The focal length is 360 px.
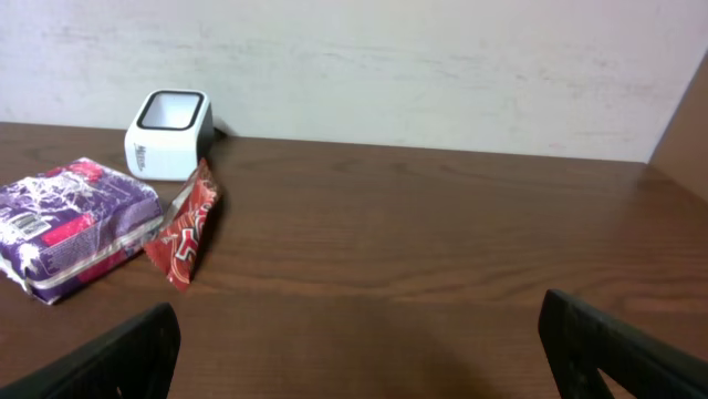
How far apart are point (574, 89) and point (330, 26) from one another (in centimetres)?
40.2

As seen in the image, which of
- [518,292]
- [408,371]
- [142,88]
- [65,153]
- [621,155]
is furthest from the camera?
[621,155]

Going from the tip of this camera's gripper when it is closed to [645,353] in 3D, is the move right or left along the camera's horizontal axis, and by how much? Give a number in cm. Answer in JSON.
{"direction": "right", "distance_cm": 5.1}

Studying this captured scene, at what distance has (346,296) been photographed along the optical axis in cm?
32.1

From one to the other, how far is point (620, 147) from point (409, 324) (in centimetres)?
57.2

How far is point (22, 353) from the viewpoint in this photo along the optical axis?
10.02 inches

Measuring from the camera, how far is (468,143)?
0.621m

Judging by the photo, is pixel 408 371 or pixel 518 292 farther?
pixel 518 292

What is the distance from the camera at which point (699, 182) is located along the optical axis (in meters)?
0.548

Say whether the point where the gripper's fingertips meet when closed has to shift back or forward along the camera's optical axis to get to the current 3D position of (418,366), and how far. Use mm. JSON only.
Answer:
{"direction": "forward", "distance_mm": 172}

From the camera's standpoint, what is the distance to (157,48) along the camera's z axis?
21.11 inches

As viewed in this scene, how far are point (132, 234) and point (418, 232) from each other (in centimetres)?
29.2

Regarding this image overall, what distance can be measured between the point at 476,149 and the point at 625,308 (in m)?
0.351

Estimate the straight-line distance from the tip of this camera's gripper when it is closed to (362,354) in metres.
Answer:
0.197

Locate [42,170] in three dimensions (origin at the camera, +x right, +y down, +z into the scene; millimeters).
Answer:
(-407, -37, 469)

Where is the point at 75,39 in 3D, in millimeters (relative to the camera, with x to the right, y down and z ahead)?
(-409, -236, 529)

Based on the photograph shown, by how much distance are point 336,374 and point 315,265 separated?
0.115m

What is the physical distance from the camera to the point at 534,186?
1.731ft

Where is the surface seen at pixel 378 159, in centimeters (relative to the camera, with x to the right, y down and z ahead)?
(4.5, -6.2, 57.2)

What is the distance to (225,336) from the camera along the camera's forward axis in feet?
0.909

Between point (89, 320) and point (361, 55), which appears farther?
point (361, 55)

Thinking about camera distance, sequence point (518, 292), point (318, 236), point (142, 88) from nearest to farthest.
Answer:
point (518, 292)
point (318, 236)
point (142, 88)

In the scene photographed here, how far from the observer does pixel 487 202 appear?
47.9cm

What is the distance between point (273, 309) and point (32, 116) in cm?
58.8

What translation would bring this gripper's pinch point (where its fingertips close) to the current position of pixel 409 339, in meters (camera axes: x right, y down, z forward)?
(0.047, 0.078, 0.192)

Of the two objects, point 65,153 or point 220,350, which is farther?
point 65,153

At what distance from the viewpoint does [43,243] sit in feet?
0.902
